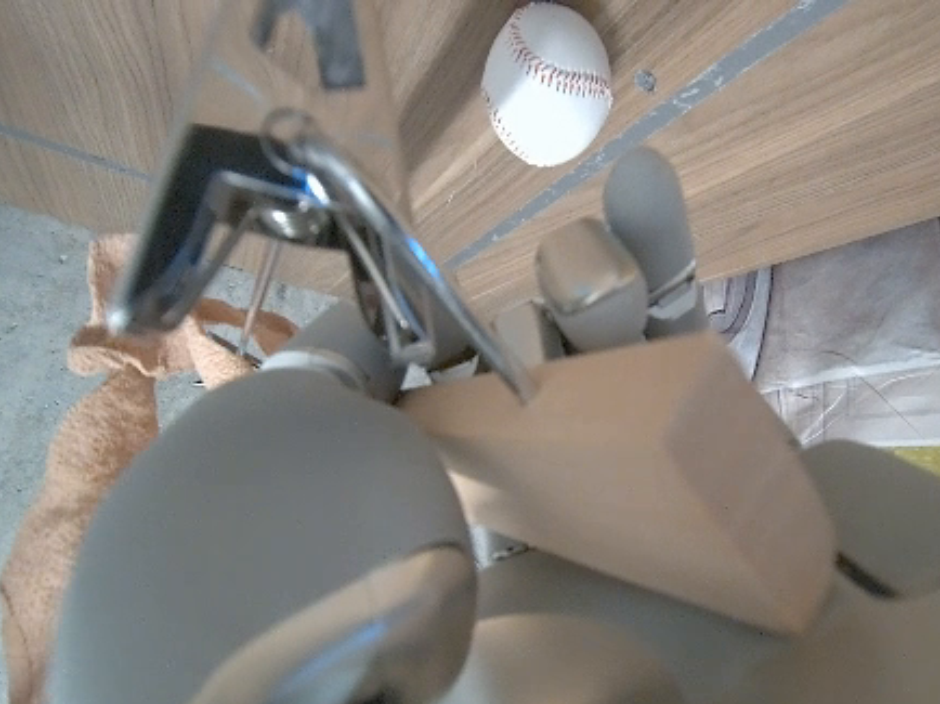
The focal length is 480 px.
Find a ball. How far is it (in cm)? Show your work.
Position in the image: (549, 81)
Opposite edges: (488, 100), (609, 65)
Size in pixels = √((609 − 488)² + (100 − 65)²) = 126 px
Actual size ≈ 6.6 cm
Distance from the camera = focal length × actual size ÷ size in pixels = 480 × 6.6 ÷ 126 = 25.1 cm
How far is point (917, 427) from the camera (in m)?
0.415
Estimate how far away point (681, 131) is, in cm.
34.9
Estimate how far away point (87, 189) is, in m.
0.521
